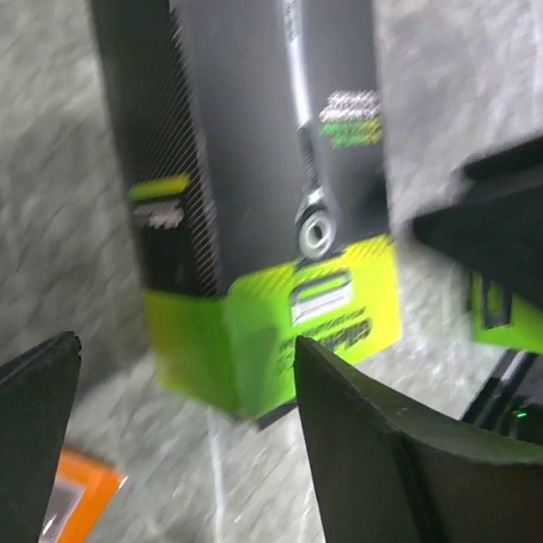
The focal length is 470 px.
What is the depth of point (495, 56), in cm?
35.8
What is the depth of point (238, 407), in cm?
15.8
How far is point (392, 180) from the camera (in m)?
0.29
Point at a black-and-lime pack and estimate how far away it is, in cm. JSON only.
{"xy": [244, 101], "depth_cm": 14.8}
